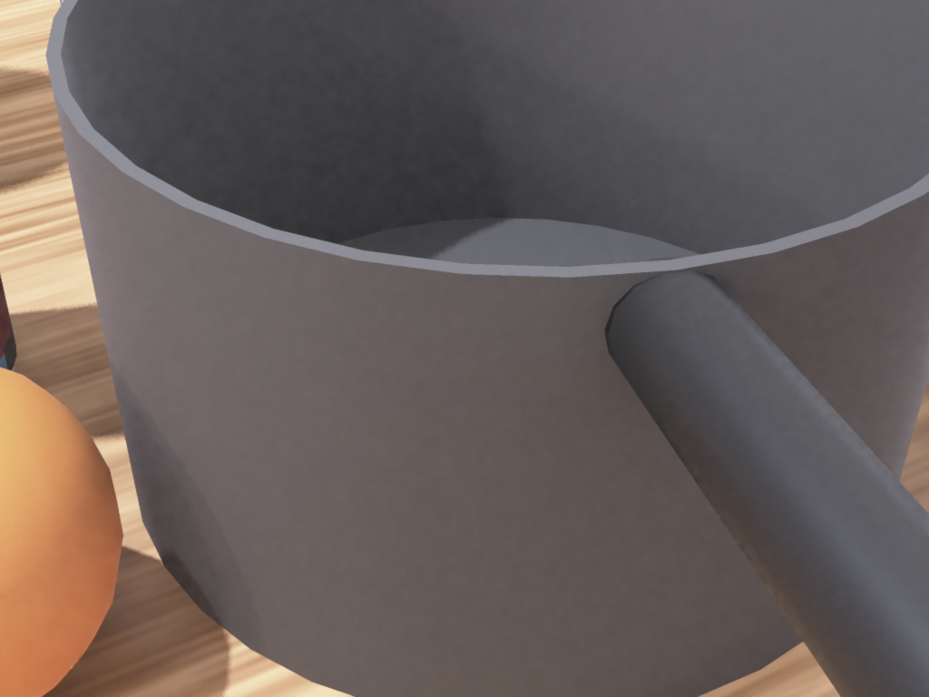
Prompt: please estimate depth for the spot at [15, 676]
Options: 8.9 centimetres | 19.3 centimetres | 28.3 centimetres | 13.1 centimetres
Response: 28.3 centimetres

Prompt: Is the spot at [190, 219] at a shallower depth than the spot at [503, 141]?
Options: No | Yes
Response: Yes

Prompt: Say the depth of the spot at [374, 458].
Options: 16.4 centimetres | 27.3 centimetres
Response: 27.3 centimetres

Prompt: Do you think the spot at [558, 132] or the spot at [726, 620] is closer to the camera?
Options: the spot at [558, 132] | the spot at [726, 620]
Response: the spot at [726, 620]

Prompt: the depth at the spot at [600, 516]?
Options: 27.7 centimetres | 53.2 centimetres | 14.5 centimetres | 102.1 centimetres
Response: 27.7 centimetres

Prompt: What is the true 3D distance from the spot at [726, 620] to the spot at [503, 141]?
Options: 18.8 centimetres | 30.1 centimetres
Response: 18.8 centimetres

